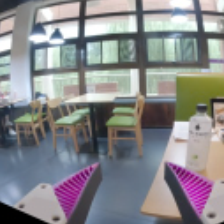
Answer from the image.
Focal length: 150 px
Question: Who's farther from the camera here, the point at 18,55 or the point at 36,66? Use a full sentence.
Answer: Given the point at 18,55 and the point at 36,66, the farther one from the lens is the point at 36,66.

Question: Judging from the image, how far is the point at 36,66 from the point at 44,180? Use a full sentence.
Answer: The 3D distance between the point at 36,66 and the point at 44,180 comes to 286 centimetres.

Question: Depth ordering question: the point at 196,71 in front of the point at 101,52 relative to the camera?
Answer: Yes

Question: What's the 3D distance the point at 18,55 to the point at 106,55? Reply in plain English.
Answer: Straight-line distance, the point at 18,55 to the point at 106,55: 210 centimetres.

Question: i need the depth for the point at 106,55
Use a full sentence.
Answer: The distance from the camera to the point at 106,55 is 326 centimetres.

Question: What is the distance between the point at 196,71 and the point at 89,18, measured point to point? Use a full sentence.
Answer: A string stretched from the point at 196,71 to the point at 89,18 would measure 273 centimetres.

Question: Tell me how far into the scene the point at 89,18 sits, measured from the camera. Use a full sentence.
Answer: The point at 89,18 has a depth from the camera of 311 centimetres.

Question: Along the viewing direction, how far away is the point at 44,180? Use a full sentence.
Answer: The picture puts the point at 44,180 at a depth of 152 centimetres.

